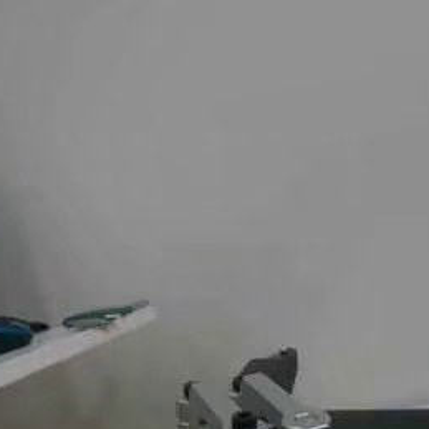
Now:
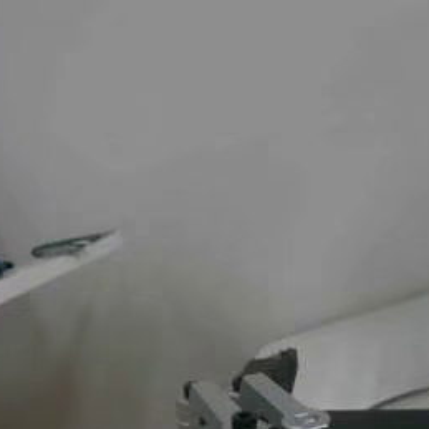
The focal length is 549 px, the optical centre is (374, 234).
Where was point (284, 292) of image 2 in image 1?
[313, 379]
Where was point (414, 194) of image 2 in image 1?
out of view
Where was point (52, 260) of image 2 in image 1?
[80, 333]
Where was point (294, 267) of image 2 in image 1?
[326, 354]
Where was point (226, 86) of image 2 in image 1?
[275, 167]
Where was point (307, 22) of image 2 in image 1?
[360, 110]
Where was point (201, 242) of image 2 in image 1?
[234, 319]
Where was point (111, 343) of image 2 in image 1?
[134, 414]
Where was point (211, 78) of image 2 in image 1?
[261, 158]
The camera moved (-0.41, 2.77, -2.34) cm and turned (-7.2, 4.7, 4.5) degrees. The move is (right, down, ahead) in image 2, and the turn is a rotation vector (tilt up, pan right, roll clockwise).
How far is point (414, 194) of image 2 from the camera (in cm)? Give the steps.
Match in image 1: out of view, so can't triangulate
Depth by eye ≈ 71.9 cm
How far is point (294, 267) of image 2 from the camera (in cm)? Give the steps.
Match in image 1: (326, 354)
Lens distortion: small
Without the rotation = (326, 354) rotated by (7.2, -4.7, -4.5) degrees = (288, 289)
Shift in y = 289 - 267 = 22 px
Pixels from centre = 289 - 234 = 55 px
Depth = (focal length × move down - pixels from centre × move ahead) / shift = (549 × 2.77 - 55 × (-2.34)) / 22 = (1520.73 - (-128.7)) / 22 = 1649.43 / 22 = 75.0 cm
